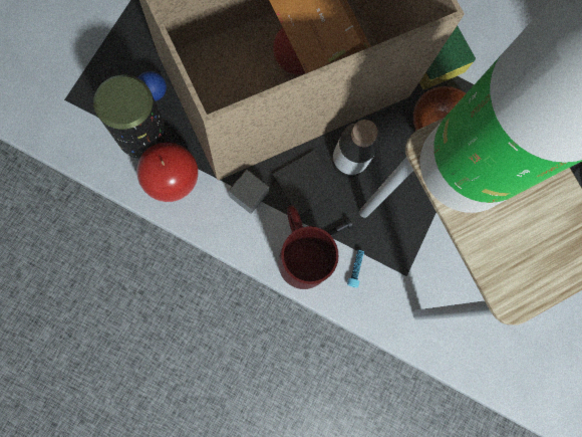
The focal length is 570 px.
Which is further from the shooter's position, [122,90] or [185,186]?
[185,186]

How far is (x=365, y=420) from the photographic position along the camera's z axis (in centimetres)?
159.5

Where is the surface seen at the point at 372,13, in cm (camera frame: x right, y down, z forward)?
(11.6, -28.9, 79.4)

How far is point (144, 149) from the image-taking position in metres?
0.732

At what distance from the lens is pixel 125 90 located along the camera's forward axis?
658 millimetres

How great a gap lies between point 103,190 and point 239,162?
0.604 feet

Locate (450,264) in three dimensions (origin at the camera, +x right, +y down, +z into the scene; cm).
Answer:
(21.7, 6.3, 76.9)

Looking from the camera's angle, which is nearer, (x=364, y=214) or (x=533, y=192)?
(x=533, y=192)

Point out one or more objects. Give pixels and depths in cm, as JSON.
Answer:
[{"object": "can", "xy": [129, 114], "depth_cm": 65.3}, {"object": "box", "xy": [315, 17], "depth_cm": 66.5}, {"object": "bottle", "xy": [355, 149], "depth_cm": 69.1}, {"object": "ball", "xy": [155, 83], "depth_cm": 75.1}]

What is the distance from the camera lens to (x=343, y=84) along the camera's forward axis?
63.6cm

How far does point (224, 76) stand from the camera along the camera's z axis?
796 mm

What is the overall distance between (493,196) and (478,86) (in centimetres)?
9.8

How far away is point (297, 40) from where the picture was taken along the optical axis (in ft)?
2.218

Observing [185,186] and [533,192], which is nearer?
[533,192]

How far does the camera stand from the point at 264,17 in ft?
2.684

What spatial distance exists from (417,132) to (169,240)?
1245 millimetres

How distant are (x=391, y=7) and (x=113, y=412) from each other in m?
1.298

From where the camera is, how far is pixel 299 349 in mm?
1621
